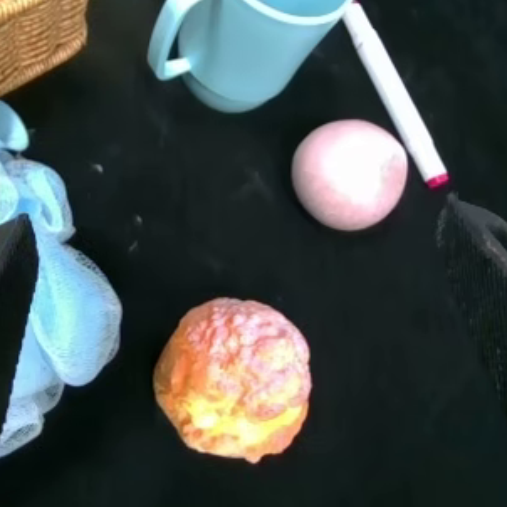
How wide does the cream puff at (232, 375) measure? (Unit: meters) That'd be about 0.073 meters.
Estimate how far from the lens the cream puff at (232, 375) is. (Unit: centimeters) Its depth is about 23.6 centimeters.
